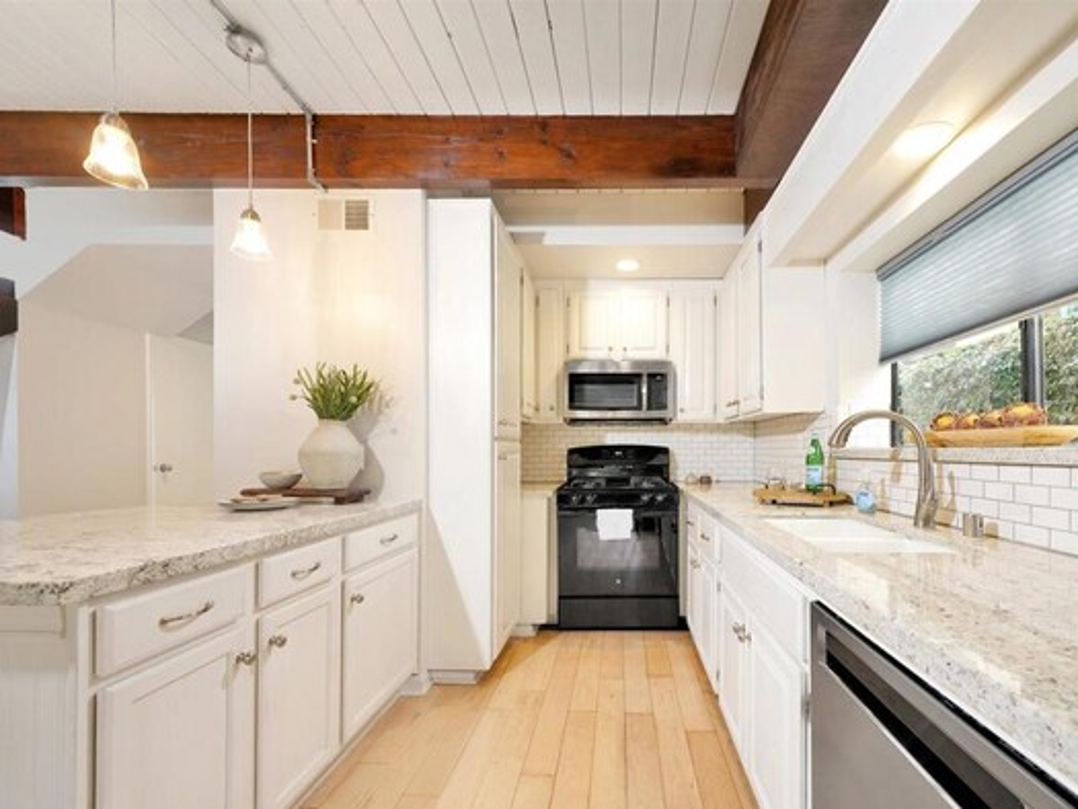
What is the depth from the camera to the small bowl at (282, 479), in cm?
209.4
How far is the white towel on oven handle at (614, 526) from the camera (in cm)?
299.2
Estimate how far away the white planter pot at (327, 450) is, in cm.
209.4
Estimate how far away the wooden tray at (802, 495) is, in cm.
205.9
